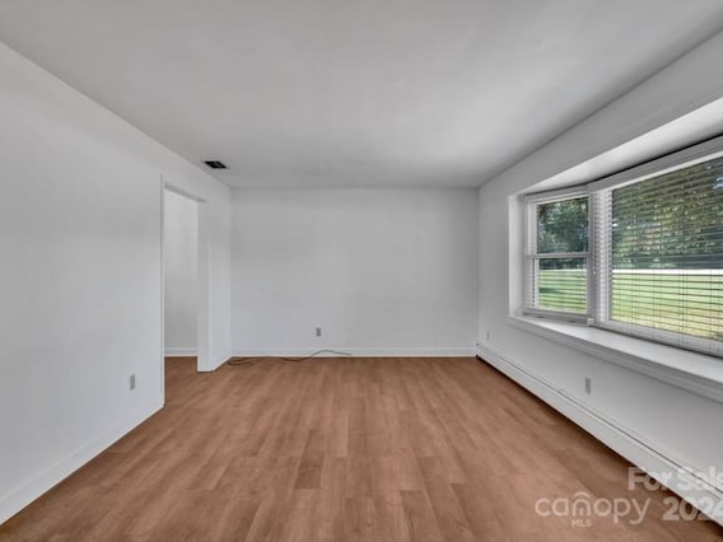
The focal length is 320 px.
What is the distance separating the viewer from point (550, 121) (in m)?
2.52

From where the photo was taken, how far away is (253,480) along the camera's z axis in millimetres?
1953

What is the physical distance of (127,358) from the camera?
256 cm

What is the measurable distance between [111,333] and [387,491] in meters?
2.25

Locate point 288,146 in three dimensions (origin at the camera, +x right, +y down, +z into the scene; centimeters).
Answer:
(-69, -116, 300)

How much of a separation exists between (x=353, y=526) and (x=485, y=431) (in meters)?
1.41

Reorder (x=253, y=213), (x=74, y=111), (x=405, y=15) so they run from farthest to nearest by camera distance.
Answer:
(x=253, y=213) > (x=74, y=111) > (x=405, y=15)

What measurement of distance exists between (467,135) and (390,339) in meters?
2.96

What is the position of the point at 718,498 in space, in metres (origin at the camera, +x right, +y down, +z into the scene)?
(1.79, 1.14, 1.67)

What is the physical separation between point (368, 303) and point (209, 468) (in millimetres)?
2996

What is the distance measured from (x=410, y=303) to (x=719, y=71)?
362 centimetres

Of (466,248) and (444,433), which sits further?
(466,248)

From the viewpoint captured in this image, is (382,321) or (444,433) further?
(382,321)

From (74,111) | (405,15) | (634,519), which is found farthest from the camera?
(74,111)

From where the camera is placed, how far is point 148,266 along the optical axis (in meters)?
2.81

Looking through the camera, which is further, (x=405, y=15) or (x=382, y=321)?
(x=382, y=321)

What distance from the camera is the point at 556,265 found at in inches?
139

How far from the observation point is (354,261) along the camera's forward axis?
4.74m

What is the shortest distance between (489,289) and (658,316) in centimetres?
203

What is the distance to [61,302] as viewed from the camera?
6.41 feet

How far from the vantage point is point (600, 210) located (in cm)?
305

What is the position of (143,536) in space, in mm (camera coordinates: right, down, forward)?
(-1067, 1293, 1537)

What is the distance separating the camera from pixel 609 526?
5.48 feet
